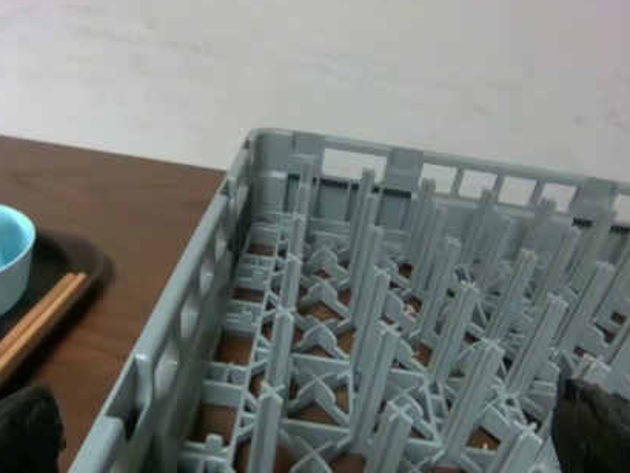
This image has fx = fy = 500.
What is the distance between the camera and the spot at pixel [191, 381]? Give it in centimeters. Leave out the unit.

27.1

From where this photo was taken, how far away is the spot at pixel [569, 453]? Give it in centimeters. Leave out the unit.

8.5

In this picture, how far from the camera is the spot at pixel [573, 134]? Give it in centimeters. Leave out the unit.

56.4

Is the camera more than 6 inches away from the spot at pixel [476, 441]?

Yes

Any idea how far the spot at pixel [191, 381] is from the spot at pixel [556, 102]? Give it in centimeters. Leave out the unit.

48.7

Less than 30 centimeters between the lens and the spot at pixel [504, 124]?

No

